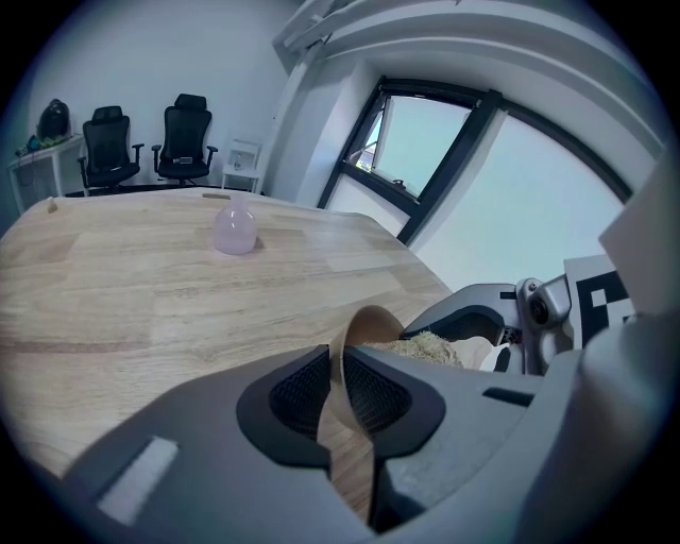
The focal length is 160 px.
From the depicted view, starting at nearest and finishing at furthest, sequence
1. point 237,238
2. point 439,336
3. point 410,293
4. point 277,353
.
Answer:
point 439,336 → point 277,353 → point 237,238 → point 410,293

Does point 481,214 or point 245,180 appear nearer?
point 481,214

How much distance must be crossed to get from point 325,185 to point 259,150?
1050 mm

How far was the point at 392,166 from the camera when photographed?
1236mm

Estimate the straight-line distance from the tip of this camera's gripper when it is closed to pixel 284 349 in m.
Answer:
0.104

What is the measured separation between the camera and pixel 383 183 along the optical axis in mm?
1067

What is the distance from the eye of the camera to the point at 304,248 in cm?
34.7

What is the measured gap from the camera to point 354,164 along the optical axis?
1.348 m

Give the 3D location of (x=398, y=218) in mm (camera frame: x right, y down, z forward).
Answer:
(406, -348, 1031)

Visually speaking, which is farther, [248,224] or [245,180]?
[245,180]

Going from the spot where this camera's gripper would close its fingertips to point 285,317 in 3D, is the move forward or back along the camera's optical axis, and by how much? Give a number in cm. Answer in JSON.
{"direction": "forward", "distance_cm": 9.5}

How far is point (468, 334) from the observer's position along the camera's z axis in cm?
12.2

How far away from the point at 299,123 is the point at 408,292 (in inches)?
75.61

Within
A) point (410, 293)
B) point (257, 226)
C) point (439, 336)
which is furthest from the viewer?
point (410, 293)

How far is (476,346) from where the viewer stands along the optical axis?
34.6cm

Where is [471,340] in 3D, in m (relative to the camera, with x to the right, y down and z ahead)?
(0.376, 0.203, 0.360)

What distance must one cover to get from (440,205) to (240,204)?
1014mm

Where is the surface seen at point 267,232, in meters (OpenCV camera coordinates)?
(-0.159, -0.082, 0.332)

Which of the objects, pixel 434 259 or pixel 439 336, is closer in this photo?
pixel 439 336

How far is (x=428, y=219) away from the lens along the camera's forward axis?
34.34 inches

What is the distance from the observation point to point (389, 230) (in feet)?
3.610

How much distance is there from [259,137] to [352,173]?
1349 millimetres

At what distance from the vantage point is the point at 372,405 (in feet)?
0.239

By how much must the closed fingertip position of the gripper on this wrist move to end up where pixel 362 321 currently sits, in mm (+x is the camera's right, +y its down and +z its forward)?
(13, -7, 29)

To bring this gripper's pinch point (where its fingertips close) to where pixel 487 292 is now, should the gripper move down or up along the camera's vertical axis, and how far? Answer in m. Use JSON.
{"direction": "up", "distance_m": 0.034}

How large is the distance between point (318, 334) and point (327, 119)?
1.505 m

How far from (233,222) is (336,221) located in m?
0.381
